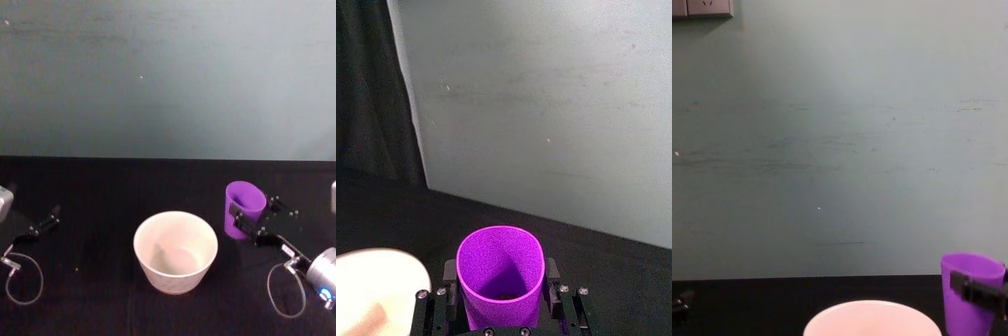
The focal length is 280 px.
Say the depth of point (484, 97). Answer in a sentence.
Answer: Point (484, 97) has a depth from the camera of 76.4 centimetres.
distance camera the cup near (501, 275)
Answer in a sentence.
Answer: In camera coordinates, the cup near (501, 275) has a depth of 17.6 centimetres.
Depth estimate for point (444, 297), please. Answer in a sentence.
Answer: The range from the camera to point (444, 297) is 13.5 centimetres.
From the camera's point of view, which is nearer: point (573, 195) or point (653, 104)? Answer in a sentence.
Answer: In the comparison between point (573, 195) and point (653, 104), the closer to the camera is point (653, 104).
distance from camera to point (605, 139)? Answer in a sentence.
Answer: Seen from the camera, point (605, 139) lies at a depth of 64.6 centimetres.
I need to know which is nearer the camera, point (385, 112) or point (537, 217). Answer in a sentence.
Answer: Of the two, point (385, 112) and point (537, 217), the one nearest the camera is point (537, 217).
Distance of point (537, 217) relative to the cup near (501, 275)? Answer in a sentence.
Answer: The estimated distance from point (537, 217) to the cup near (501, 275) is 27.3 centimetres.
